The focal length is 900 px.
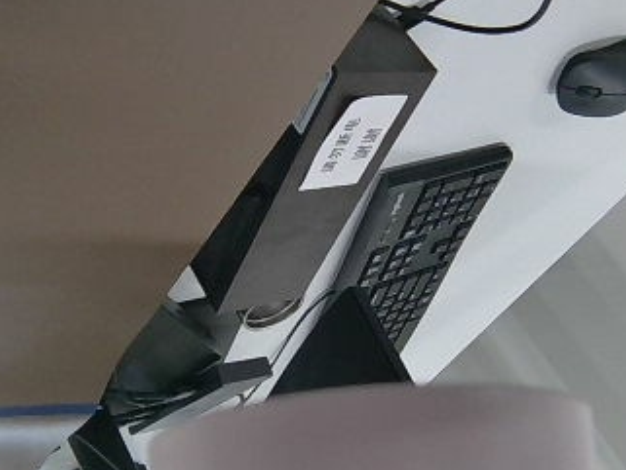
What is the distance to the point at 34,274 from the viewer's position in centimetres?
46.1

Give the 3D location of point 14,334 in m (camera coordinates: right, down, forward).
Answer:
(-0.164, 0.055, 0.494)

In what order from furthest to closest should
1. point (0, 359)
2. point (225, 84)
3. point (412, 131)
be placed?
point (412, 131) > point (0, 359) > point (225, 84)

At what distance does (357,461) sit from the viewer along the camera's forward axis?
0.384 feet

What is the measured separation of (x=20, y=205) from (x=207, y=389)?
391 millimetres

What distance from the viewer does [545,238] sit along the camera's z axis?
1.050 metres

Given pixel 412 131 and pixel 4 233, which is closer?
pixel 4 233

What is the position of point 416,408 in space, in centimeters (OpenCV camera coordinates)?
(1.4, 2.3, 11.9)

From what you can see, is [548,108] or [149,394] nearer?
[149,394]

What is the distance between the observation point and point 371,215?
0.781 meters

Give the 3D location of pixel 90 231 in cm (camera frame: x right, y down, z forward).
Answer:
(-11.3, -0.2, 45.8)

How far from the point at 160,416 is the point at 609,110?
48.3 cm

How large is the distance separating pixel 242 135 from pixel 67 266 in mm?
115

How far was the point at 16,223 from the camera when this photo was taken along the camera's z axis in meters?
0.427

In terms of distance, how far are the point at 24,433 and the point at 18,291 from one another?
16.0 cm

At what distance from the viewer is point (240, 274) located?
636 mm

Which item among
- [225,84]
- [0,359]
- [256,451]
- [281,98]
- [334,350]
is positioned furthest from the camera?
[334,350]

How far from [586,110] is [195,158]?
455 millimetres

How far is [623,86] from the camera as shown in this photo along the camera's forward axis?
78.1 cm

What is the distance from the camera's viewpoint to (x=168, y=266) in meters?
0.516

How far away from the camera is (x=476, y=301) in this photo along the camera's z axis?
1.097 m

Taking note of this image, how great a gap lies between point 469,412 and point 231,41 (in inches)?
12.17

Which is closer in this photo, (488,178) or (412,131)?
(412,131)
